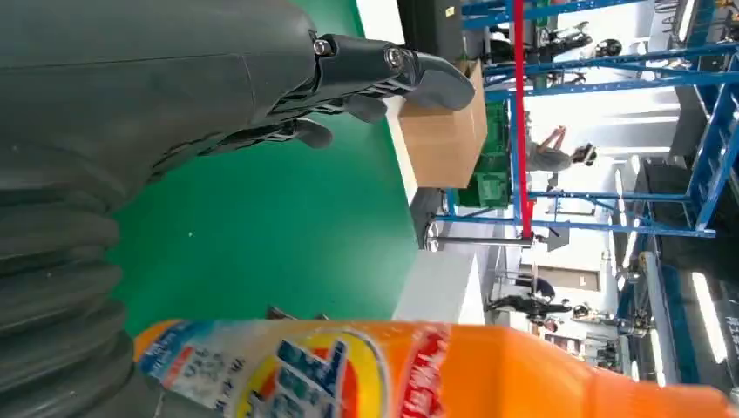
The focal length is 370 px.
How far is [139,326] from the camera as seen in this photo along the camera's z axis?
284 millimetres

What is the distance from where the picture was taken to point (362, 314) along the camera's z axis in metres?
0.62

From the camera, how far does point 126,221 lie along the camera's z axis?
0.28 meters

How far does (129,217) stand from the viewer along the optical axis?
27.7 cm

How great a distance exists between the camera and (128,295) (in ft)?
0.91
